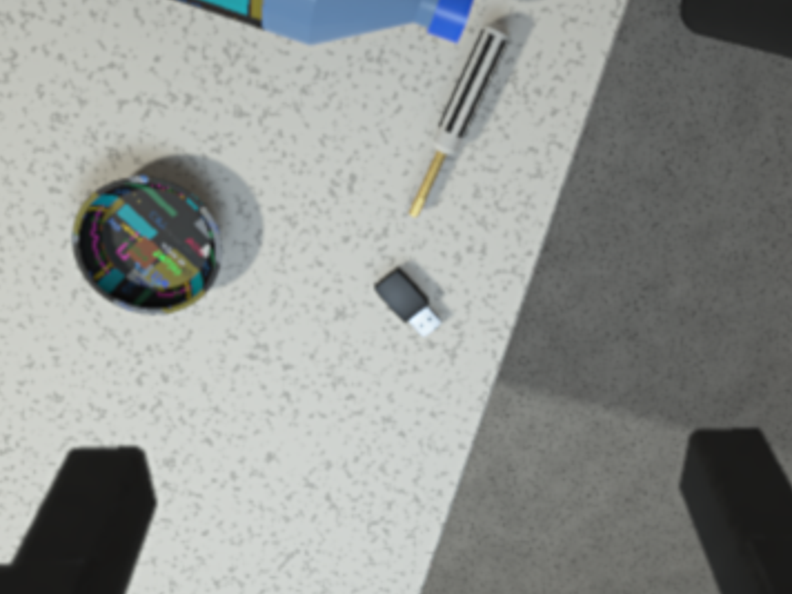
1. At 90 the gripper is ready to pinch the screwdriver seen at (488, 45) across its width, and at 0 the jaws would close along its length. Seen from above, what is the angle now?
65 deg
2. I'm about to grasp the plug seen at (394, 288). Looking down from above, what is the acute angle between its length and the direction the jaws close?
51 deg
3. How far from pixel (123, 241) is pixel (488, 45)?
20 cm
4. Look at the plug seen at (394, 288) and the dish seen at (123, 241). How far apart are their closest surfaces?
7 cm
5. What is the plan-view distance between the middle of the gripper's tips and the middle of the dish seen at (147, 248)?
13 cm
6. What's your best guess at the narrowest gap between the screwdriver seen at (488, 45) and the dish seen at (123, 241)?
9 cm
